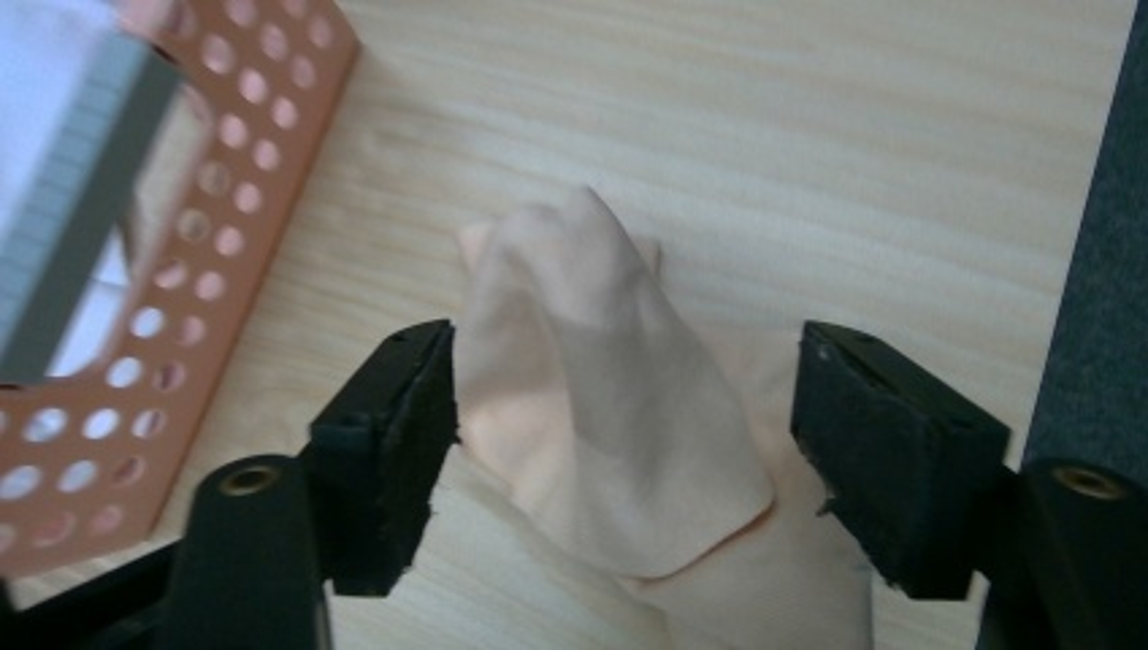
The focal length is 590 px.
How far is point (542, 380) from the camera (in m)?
0.175
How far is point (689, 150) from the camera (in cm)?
18.9
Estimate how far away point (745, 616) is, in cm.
15.7
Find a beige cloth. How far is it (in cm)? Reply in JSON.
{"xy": [626, 437], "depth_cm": 16.2}
